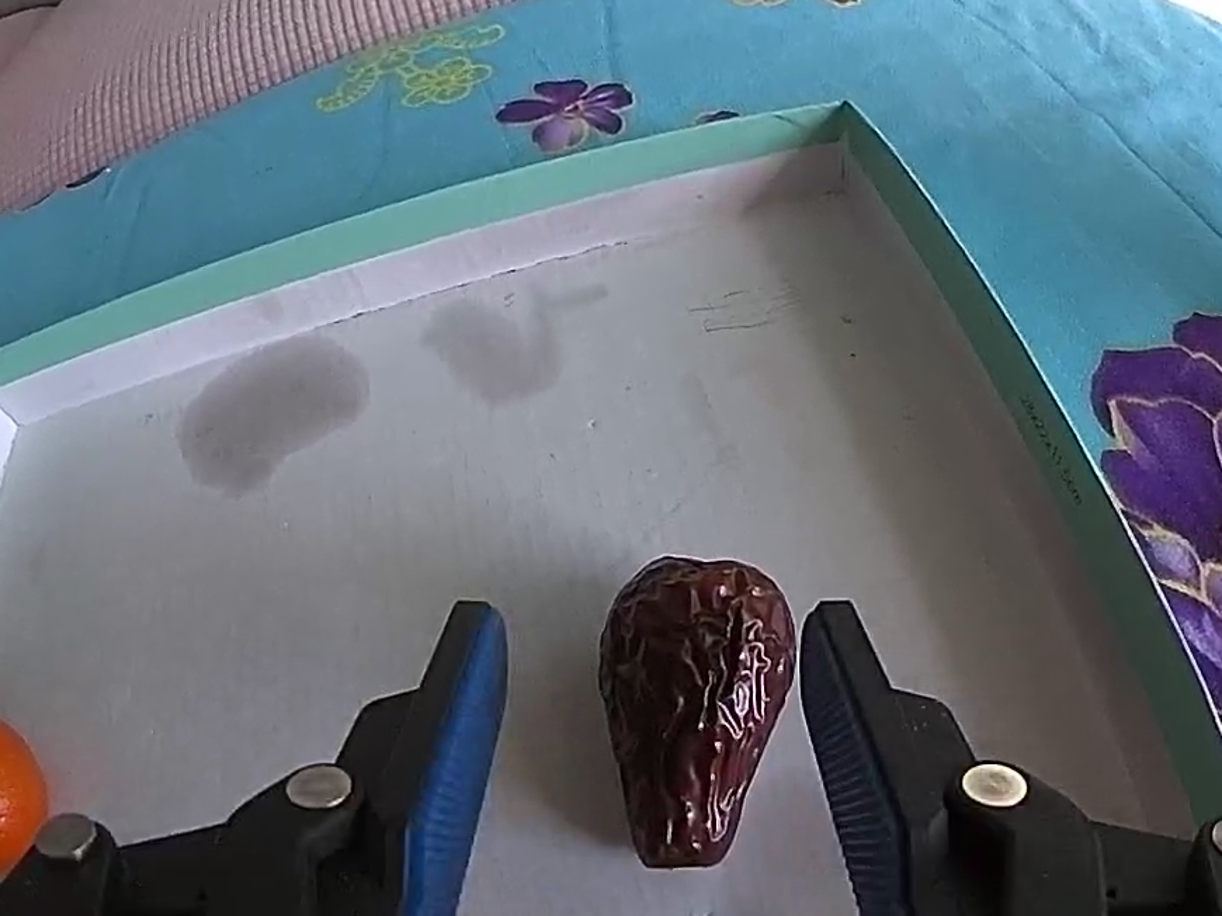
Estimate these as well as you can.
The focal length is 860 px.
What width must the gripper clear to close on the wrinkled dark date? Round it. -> 3 centimetres
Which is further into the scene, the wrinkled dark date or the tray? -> the tray
